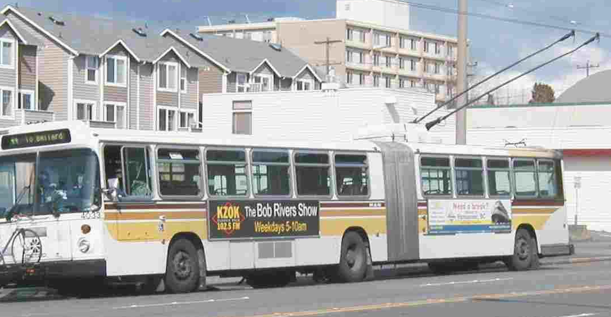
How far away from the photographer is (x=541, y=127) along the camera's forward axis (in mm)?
56133

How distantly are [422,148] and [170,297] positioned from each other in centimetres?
846

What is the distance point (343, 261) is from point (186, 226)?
4276 millimetres

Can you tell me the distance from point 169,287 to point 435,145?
8.34 meters

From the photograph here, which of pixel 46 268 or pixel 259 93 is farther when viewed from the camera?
pixel 259 93

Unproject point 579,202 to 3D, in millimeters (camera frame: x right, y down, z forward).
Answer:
(12451, 1992, 54536)

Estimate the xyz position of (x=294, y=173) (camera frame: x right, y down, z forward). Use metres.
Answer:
(-0.20, 0.28, 22.75)

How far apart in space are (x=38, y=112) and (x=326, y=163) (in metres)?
46.0

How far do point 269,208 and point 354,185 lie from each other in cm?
256

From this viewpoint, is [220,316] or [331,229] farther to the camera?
[331,229]

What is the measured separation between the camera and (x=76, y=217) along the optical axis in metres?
19.0

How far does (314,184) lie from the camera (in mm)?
23126

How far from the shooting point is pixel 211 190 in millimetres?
21059

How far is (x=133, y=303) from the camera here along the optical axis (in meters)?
17.7

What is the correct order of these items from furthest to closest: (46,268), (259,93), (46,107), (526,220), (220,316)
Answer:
(46,107), (259,93), (526,220), (46,268), (220,316)

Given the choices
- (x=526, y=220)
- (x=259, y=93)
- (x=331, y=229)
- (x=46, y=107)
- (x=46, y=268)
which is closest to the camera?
(x=46, y=268)

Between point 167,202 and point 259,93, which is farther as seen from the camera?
point 259,93

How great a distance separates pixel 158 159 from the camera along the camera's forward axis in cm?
2001

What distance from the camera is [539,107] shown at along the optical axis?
6209 centimetres

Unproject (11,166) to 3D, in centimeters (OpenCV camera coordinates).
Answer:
(-491, 13, 1996)

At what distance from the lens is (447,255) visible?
2604 centimetres

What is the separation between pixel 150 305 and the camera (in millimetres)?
17185

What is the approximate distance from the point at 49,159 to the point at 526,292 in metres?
8.09
